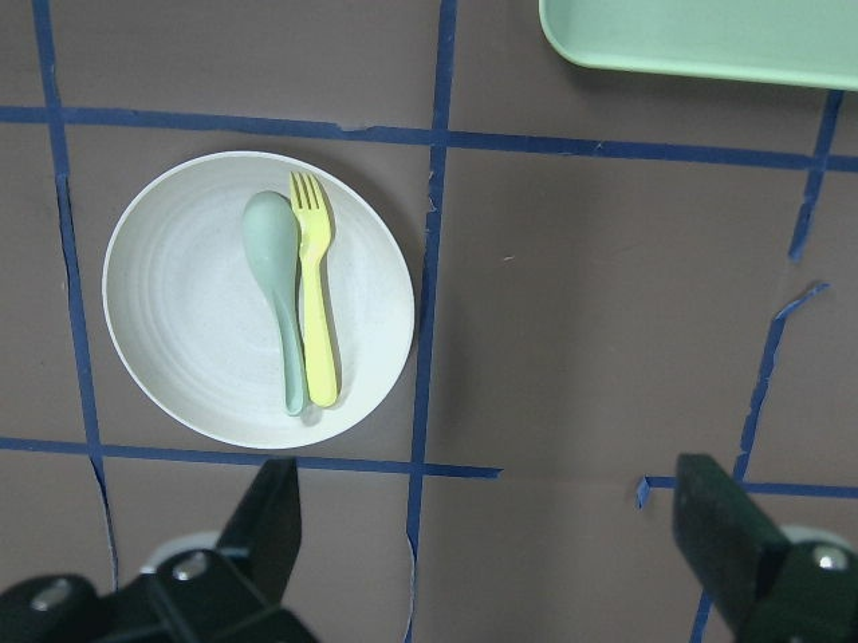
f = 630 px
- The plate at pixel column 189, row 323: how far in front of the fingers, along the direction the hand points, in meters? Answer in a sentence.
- For the fingertips to be even with the plate at pixel column 189, row 323, the arm must advance 0.266 m.
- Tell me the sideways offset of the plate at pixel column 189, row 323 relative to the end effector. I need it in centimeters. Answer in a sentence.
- I need to move sideways to line up with the plate at pixel column 189, row 323, and the move is 18.8 cm left.
